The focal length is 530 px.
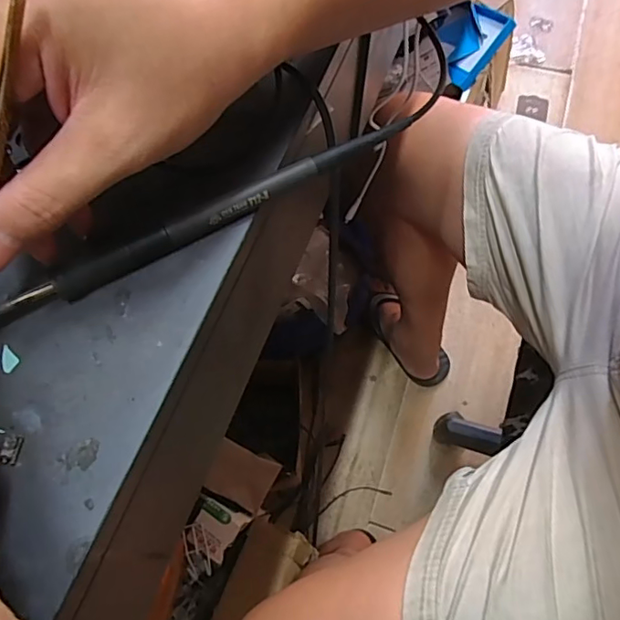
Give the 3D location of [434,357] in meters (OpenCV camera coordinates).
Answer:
(0.224, 0.087, 0.968)

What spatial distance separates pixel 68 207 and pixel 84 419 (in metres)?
0.087

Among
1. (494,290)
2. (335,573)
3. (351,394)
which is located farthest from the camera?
(351,394)

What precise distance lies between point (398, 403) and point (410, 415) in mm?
31

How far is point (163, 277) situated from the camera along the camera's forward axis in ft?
0.808

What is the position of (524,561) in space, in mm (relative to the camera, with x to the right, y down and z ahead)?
(150, 176, 372)

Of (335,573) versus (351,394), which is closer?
(335,573)

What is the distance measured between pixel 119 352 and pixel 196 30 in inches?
5.22

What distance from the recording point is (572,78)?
1357mm

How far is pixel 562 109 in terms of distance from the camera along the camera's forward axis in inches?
52.61

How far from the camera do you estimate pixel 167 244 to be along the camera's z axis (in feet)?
0.808

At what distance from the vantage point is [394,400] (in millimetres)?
1014

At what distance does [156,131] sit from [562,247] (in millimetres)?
412

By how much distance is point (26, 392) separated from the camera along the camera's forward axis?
219mm

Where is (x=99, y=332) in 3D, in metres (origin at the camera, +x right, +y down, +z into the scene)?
(-0.094, 0.010, 0.232)

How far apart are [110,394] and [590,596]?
33.5 centimetres

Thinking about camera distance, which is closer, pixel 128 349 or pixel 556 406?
pixel 128 349

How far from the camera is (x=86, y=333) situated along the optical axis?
0.232 meters

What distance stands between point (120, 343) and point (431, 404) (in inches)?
33.68

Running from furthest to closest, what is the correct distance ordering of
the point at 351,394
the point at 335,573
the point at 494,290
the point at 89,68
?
the point at 351,394, the point at 494,290, the point at 335,573, the point at 89,68

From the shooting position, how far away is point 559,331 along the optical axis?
0.472 meters

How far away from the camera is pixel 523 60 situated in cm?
137.5

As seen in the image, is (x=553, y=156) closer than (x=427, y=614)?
No
